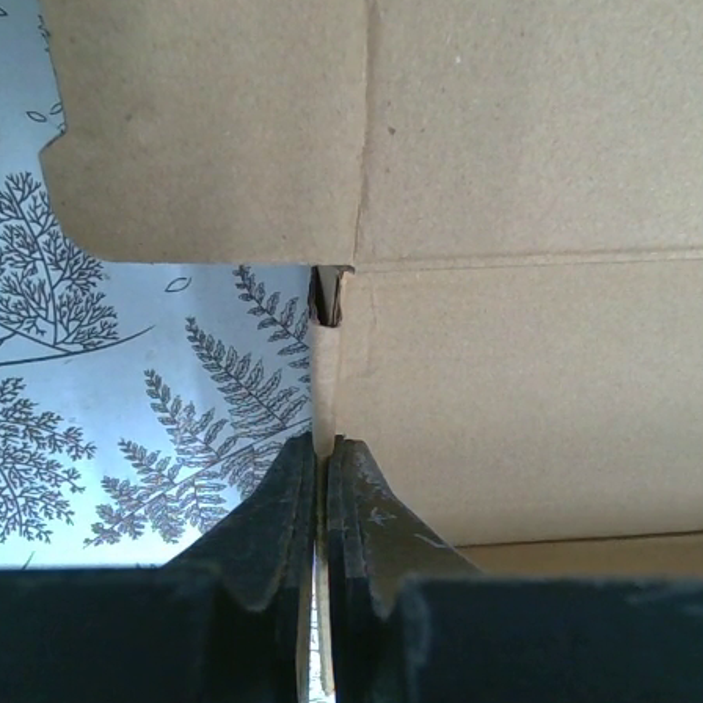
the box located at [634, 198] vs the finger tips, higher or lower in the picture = higher
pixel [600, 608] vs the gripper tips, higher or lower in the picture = lower
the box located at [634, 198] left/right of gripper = right
